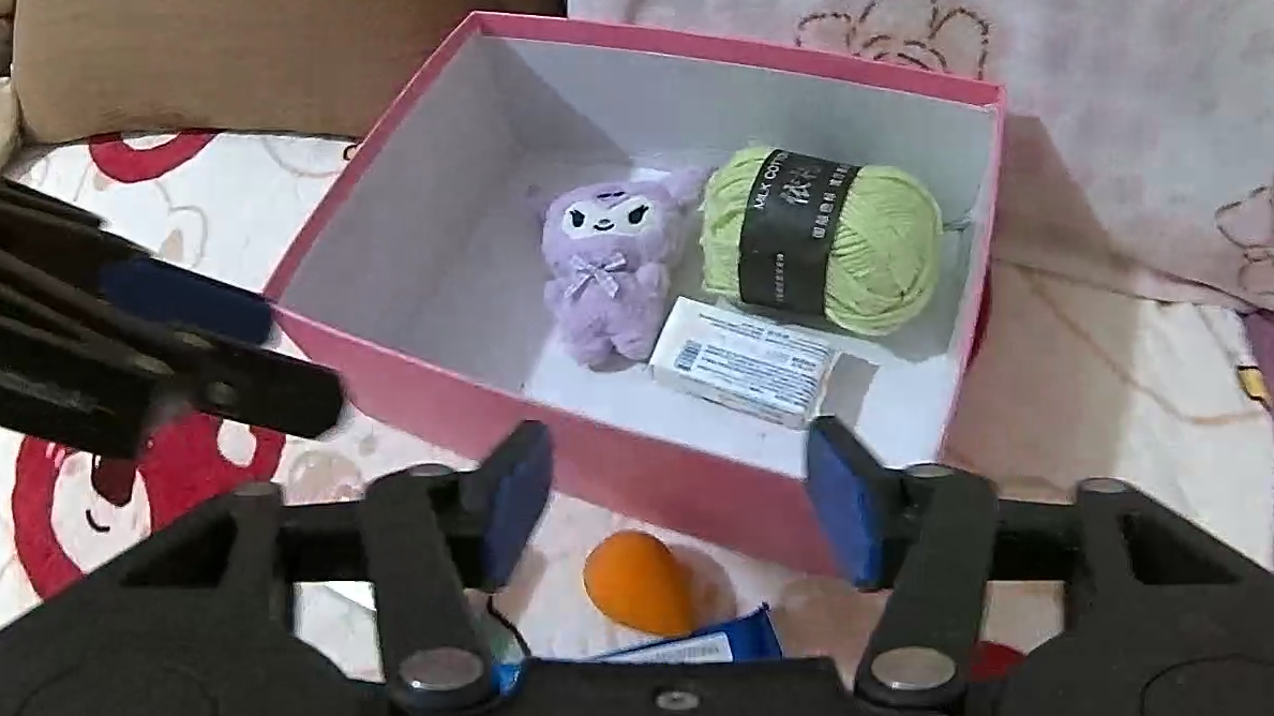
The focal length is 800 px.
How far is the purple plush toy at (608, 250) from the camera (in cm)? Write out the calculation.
Actual size ≈ 9.8 cm
Edges: (576, 359), (629, 181)
Size in the image = √((629 - 576)² + (359 - 181)²) = 186 px
Depth = focal length × actual size / size in the image = 800 × 9.8 / 186 = 42.2 cm
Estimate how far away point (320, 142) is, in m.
0.539
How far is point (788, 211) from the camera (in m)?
0.353
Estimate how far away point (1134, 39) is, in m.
0.303
